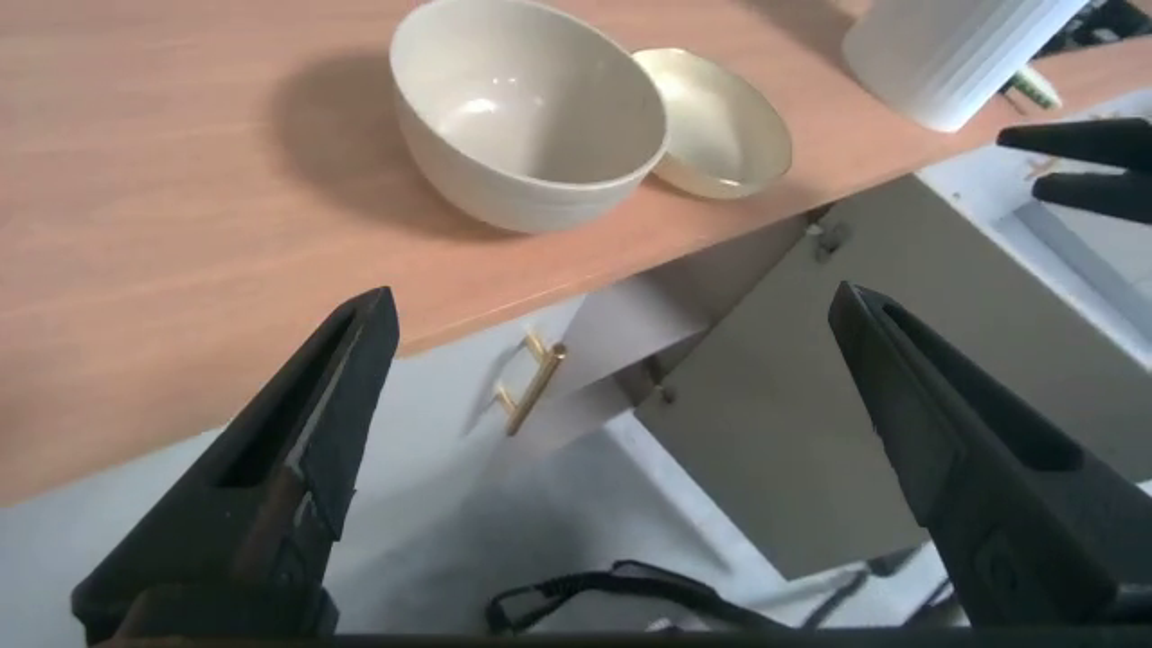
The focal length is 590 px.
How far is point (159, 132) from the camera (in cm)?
27.4
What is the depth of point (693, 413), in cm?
94.1
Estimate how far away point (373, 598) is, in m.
0.87
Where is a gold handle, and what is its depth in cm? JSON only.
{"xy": [549, 357], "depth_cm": 40.2}
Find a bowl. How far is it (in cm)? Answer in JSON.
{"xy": [530, 107], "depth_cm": 35.5}
